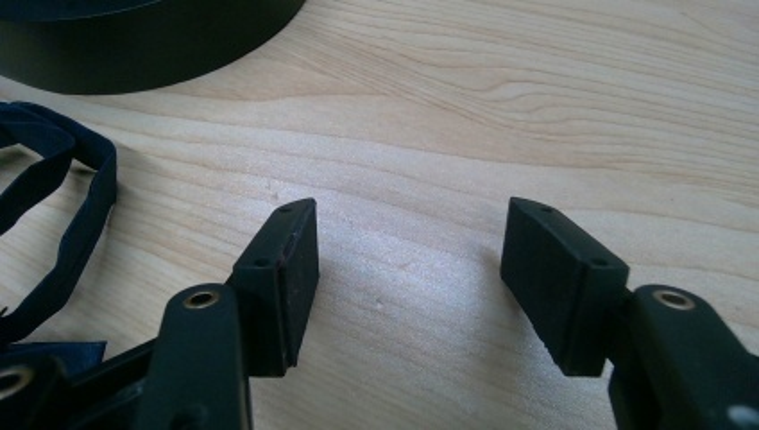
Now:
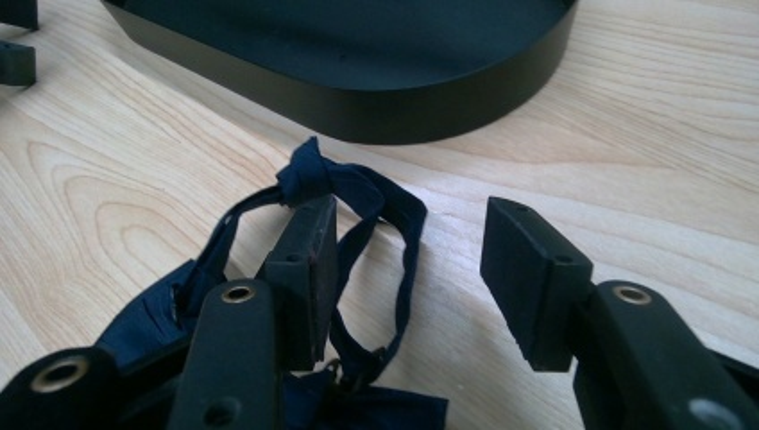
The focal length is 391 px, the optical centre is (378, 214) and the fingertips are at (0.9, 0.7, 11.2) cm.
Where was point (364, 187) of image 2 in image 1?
[48, 130]
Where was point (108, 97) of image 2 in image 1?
out of view
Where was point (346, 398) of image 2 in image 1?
out of view
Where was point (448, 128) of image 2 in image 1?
[179, 72]
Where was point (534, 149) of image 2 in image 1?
[263, 87]
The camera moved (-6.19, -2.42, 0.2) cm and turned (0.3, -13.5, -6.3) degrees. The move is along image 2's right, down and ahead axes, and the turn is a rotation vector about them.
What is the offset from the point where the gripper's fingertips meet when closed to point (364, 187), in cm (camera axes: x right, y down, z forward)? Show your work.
Same point in image 1: (48, 130)
Lens distortion: small
Without the rotation = (48, 130) rotated by (-0.3, 13.5, 6.3) degrees = (191, 118)
Shift in x = 191 - 364 = -173 px
Pixels from centre = 191 - 378 = -187 px
Depth = (focal length × move right - pixels from centre × move ahead) / shift = (391 × (-6.19) - (-187) × 0.2) / (-173) = (-2420.29 - (-37.4)) / (-173) = -2382.89 / (-173) = 13.8 cm
Right of the camera = (x - centre x) × depth / focal length = (364 - 378) × 13.8 / 391 = -0.5 cm
Down from the camera = (y - centre y) × depth / focal length = (187 - 214) × 13.8 / 391 = -1.0 cm
From the fingertips = (right, down, depth) - fingertips = (-0.5, -1.0, 13.8) - (0.9, 0.7, 11.2) = (-1.4, -1.7, 2.6) cm
Between the fingers? no
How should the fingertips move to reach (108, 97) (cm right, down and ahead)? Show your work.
Same point in image 1: out of view, so can't triangulate
Estimated depth ≈ 21.3 cm
Right of the camera ≈ -14.9 cm
Down from the camera ≈ -6.5 cm
From the fingertips = (right, down, depth) - fingertips = (-14.9, -6.5, 21.3) - (0.9, 0.7, 11.2) = (-15.8, -7.2, 10.1) cm
Between the fingers? no
